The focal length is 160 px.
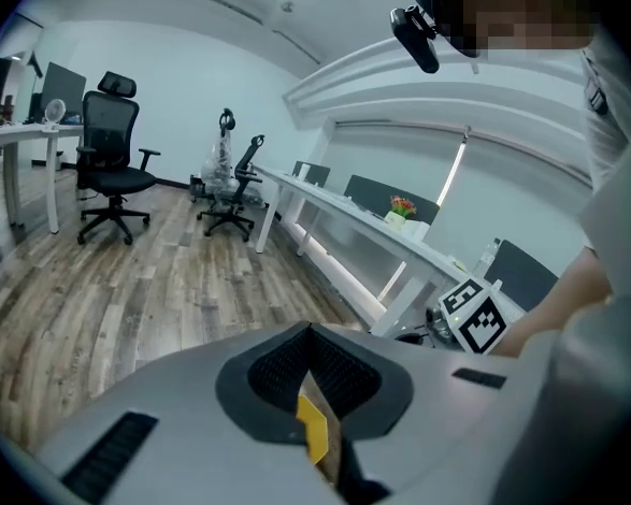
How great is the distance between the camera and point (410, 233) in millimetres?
821

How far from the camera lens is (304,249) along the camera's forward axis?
72.08 inches

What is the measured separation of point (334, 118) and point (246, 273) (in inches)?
93.72

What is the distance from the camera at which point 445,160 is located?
1.018 metres

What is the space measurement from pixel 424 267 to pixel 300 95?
296.5 cm

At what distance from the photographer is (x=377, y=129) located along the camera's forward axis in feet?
5.014

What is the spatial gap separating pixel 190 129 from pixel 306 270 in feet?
8.851

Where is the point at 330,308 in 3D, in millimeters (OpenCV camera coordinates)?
(119, 444, 1244)

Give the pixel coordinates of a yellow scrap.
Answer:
[313,430]

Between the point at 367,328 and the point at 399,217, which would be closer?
the point at 399,217

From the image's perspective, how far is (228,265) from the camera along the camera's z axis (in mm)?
1152

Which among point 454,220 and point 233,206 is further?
point 233,206

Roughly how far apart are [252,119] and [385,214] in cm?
259.7

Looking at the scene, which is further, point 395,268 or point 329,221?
point 329,221

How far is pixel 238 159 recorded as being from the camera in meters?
2.305

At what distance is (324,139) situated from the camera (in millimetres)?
2107

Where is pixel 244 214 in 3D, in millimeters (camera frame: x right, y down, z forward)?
(-1062, -568, 2270)

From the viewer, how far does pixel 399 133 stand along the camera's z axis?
1.328m
